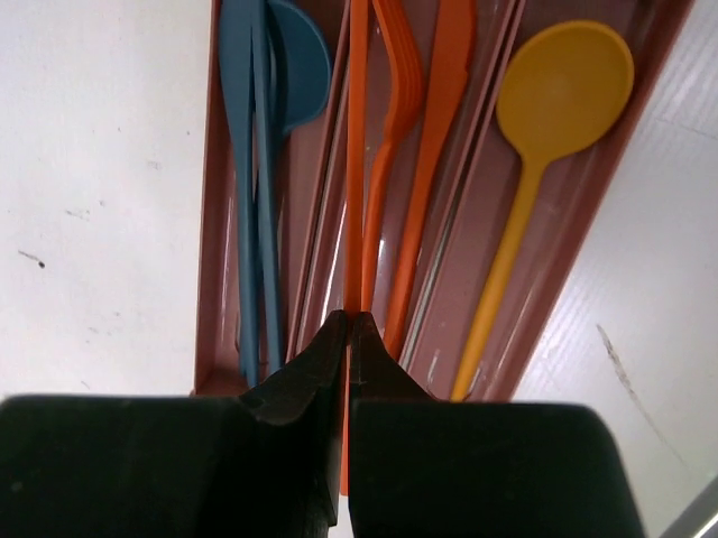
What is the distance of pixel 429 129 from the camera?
162 millimetres

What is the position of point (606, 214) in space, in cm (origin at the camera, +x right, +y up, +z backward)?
(9.2, 2.0, -16.9)

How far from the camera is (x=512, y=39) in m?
0.14

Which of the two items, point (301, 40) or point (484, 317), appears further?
point (484, 317)

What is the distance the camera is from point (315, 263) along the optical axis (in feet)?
0.62

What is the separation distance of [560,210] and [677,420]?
121 mm

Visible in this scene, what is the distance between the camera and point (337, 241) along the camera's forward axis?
189 millimetres

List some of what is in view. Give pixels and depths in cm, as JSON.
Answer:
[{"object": "tray", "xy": [204, 224], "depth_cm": 18.1}, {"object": "orange stick", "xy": [357, 167], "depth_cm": 13.2}, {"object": "yellow spoon", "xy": [561, 91], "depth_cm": 14.4}]

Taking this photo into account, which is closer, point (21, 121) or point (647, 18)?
point (647, 18)

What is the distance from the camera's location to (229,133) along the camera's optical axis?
0.563ft

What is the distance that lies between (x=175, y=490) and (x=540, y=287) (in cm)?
17.4

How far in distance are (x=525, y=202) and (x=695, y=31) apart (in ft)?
0.24

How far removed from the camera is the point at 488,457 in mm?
31

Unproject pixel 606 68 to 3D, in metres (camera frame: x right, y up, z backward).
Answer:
(0.074, 0.062, -0.137)

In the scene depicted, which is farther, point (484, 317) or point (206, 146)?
point (484, 317)

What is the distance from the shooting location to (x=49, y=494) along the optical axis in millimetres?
29

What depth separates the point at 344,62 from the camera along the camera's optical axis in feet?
0.48

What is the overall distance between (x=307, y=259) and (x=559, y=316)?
112 millimetres
